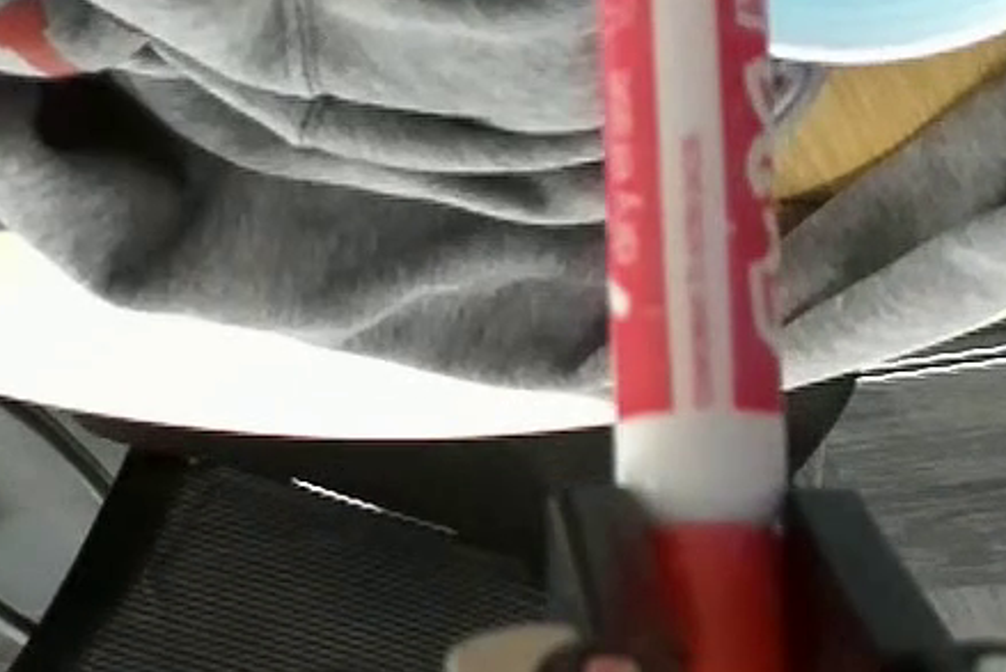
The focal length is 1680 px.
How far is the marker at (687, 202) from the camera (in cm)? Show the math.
Actual size ≈ 1.6 cm
Opposite edges: (607, 206), (767, 200)
Size in the image = √((767 − 607)² + (206 − 200)²) = 160 px
Depth = focal length × actual size / size in the image = 1680 × 1.6 / 160 = 16.8 cm
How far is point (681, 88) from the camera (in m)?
0.17
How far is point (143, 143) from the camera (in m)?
0.47
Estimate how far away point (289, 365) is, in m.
0.61
